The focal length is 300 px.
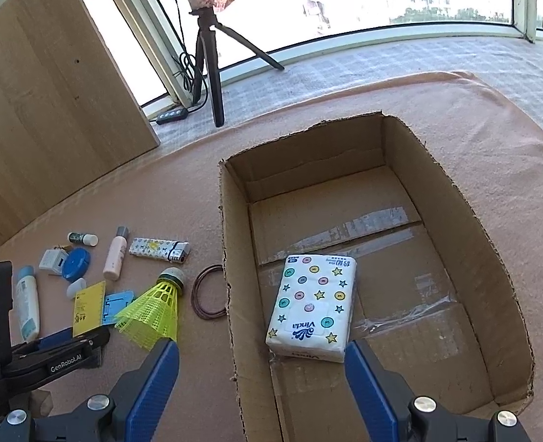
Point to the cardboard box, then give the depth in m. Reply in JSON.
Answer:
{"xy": [485, 245], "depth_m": 0.160}

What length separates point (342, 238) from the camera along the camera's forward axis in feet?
0.842

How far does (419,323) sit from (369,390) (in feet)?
0.454

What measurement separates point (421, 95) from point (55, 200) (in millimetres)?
672

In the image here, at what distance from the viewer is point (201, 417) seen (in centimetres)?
19.6

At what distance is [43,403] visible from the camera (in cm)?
16.1

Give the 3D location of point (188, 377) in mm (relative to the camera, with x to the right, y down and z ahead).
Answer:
(-69, 129, 221)

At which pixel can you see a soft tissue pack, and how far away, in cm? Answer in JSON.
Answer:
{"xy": [313, 306], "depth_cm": 19.5}

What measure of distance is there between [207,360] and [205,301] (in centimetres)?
5.6

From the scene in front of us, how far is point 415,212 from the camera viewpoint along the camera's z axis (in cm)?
25.1

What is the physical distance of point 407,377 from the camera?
6.74 inches

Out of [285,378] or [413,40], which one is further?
[413,40]

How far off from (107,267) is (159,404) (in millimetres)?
271

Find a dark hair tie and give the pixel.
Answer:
(209, 292)

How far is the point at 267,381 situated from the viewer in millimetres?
186

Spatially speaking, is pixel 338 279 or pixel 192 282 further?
pixel 192 282

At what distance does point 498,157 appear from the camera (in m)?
0.269

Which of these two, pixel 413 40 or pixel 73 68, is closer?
pixel 73 68

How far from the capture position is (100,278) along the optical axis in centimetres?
32.6

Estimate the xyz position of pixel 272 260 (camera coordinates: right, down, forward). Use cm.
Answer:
(0.1, 3.4, 26.3)
